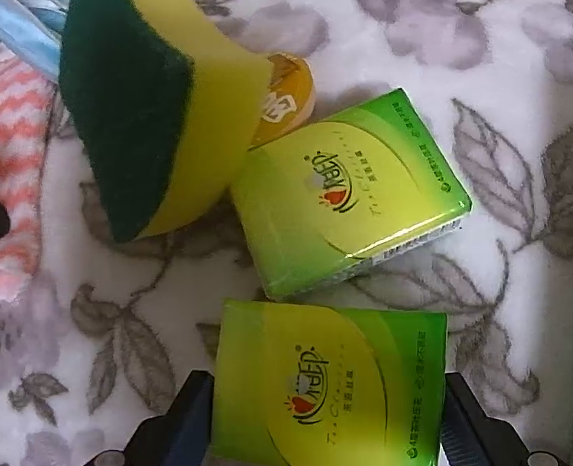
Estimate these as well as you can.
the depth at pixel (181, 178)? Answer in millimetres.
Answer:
The camera is 109 millimetres from pixel (181, 178).
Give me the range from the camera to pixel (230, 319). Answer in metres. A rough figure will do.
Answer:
Depth: 0.12 metres.
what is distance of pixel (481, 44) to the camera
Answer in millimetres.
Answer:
Roughly 152 millimetres from the viewpoint.
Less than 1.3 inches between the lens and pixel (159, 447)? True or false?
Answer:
False
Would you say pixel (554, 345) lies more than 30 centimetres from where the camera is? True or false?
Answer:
False
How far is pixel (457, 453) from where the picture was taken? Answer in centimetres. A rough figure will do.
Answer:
Depth: 9 centimetres.
